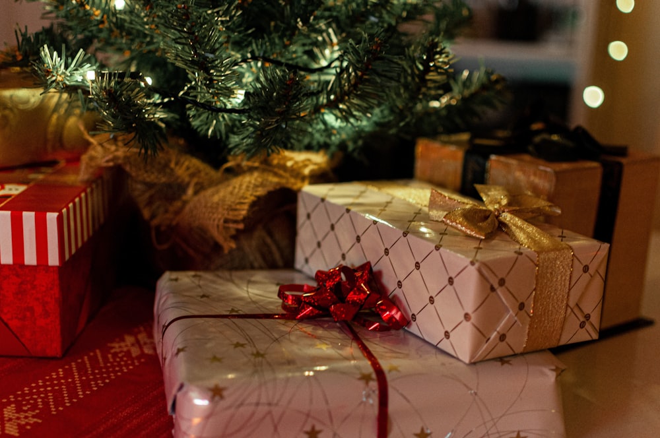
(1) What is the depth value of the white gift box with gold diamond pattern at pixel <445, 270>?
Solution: Its depth is about 72.4 cm.
